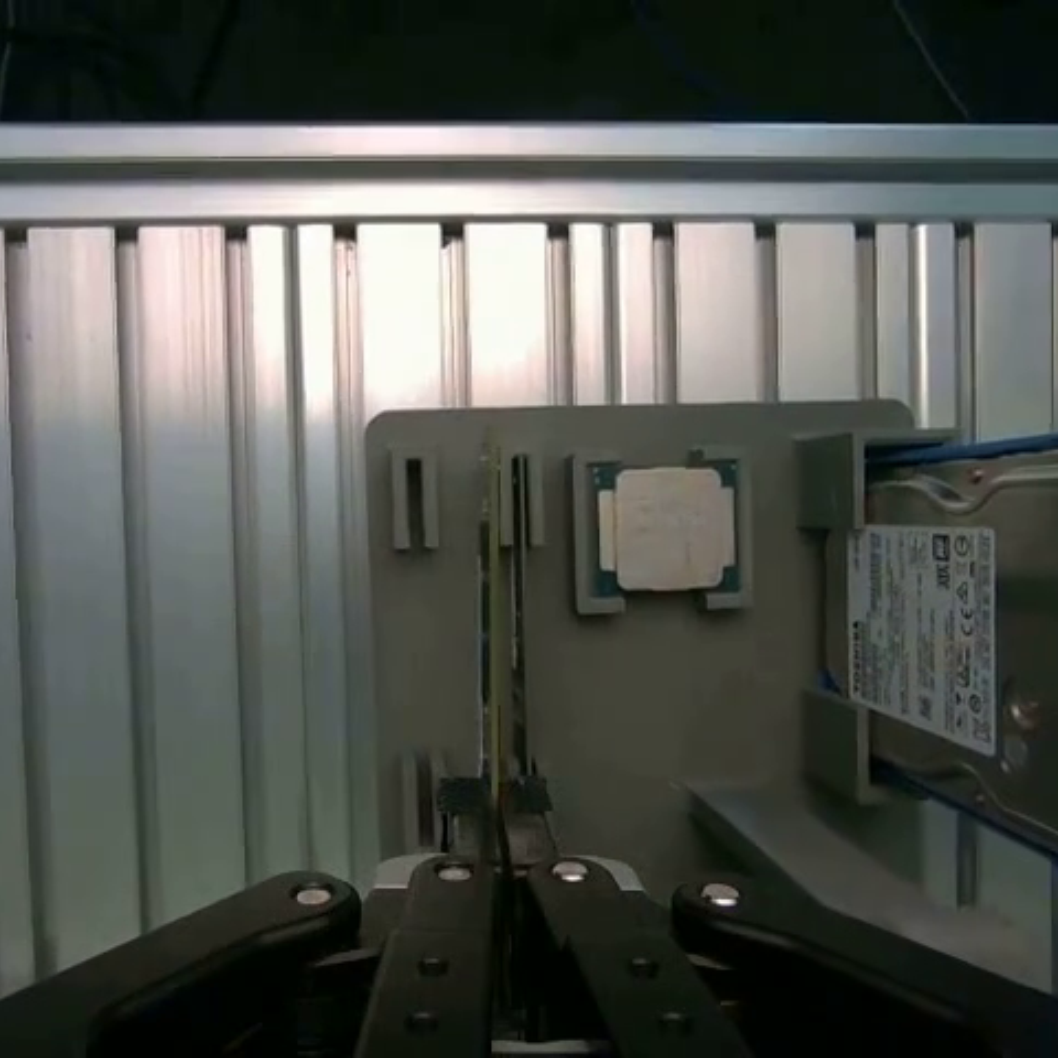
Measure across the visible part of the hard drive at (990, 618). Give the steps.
Physical span ≈ 10.0 cm
Endpoints: (990, 459), (990, 823)
Span in pixels = 823 − 459 = 364 px
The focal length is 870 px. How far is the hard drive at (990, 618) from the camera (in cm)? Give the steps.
Depth = focal length × physical span / span in pixels = 870 × 10.0 / 364 = 23.9 cm
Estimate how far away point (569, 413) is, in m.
0.319
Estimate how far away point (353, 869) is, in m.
0.326
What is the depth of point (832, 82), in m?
1.161
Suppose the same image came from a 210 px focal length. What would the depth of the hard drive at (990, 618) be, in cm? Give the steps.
Depth = focal length × physical span / span in pixels = 210 × 10.0 / 364 = 5.8 cm
